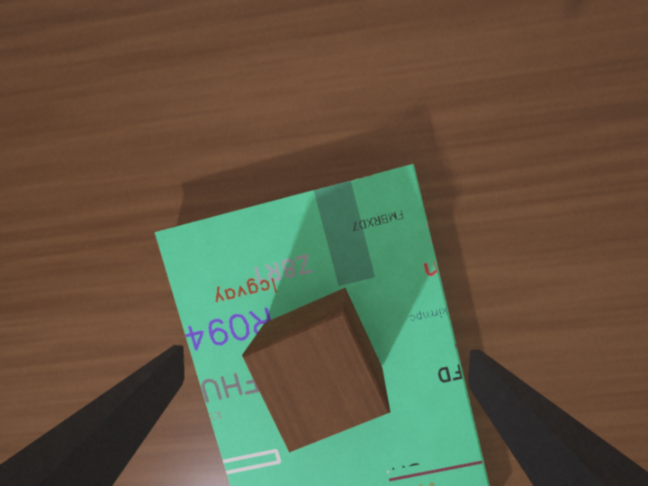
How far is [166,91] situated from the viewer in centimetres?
20.5

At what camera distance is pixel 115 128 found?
0.209m

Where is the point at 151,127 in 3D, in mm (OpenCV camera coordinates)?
(-88, -59, 207)

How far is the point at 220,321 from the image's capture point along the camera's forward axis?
0.198 m

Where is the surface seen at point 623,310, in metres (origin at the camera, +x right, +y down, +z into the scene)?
(0.148, 0.033, 0.202)

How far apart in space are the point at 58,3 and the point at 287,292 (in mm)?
185

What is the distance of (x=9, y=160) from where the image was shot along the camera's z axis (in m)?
0.215

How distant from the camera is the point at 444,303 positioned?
190mm

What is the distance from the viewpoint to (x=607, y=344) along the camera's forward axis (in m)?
0.204

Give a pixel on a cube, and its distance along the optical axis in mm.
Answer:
(318, 371), 153 mm

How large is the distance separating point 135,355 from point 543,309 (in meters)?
0.215

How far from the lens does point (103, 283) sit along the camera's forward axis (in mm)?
218

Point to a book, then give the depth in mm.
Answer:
[390,301], 191 mm

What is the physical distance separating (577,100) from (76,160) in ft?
0.822

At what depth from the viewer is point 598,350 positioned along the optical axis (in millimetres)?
204

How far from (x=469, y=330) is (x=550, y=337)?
0.132 feet
